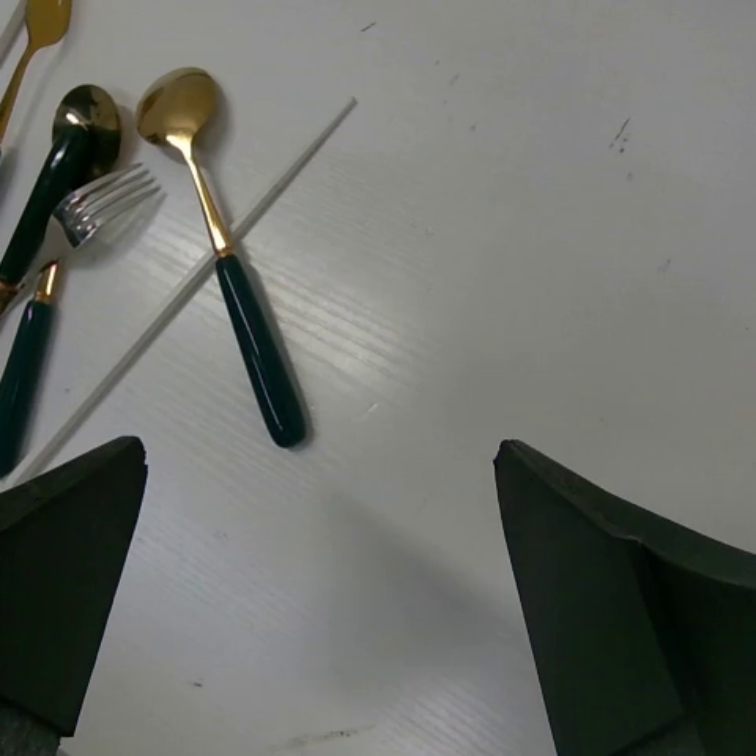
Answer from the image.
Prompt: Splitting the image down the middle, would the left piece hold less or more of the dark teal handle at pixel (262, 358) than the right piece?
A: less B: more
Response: B

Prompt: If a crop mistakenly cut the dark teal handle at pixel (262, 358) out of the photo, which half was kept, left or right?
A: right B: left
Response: A

